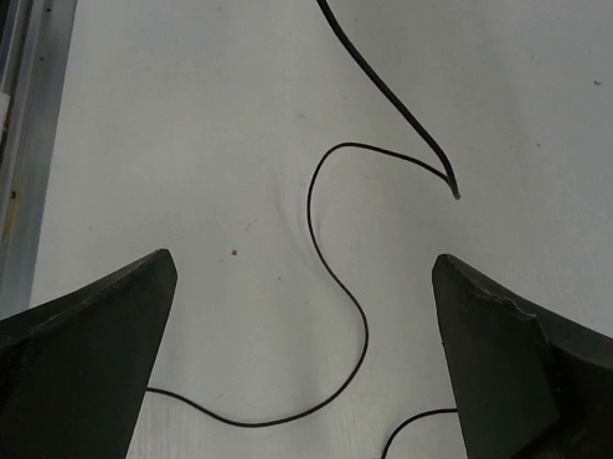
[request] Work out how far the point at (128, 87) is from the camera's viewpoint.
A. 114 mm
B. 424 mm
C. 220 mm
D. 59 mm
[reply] B
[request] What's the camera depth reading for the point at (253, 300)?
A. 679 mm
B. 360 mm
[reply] B
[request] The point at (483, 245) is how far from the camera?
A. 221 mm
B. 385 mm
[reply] B
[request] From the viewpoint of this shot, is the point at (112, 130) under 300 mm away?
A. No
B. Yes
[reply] A
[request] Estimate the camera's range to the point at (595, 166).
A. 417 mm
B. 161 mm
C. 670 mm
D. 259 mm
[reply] A
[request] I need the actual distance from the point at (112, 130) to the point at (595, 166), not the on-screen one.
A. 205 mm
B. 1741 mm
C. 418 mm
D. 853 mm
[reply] C
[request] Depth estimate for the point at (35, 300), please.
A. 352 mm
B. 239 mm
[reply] A
